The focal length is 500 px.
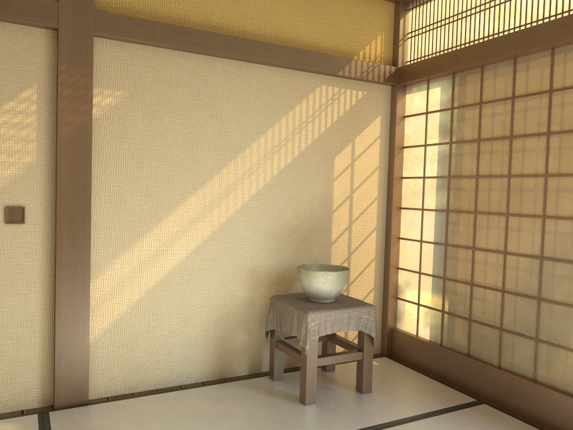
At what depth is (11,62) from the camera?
9.20ft

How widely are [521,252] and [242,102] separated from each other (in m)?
2.09

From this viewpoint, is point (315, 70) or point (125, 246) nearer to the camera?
point (125, 246)

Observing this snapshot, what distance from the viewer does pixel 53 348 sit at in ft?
9.80

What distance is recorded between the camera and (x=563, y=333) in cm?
288

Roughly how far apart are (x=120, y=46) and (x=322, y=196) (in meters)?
1.76

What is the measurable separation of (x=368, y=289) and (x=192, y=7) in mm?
2505

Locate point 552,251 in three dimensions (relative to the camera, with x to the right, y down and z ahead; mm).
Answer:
(1576, 217, 2939)

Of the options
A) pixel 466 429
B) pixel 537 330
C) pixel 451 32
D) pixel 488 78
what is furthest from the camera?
pixel 451 32

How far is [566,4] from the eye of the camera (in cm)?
288

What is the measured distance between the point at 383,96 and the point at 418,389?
2.26 m

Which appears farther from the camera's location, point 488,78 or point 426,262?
point 426,262

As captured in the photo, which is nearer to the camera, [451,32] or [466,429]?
[466,429]

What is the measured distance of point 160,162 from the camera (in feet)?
10.6

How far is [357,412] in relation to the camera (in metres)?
3.01

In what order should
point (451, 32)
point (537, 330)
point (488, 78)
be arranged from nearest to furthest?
1. point (537, 330)
2. point (488, 78)
3. point (451, 32)

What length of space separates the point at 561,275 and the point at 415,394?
47.3 inches

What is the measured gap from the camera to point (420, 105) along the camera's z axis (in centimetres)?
392

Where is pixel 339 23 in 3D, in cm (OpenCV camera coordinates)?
(41, -147, 382)

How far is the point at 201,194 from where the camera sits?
3368mm

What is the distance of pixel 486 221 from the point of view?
3.36 m

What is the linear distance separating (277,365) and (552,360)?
5.68 feet

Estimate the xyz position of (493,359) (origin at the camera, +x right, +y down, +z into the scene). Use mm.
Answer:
(1378, 961, 3298)
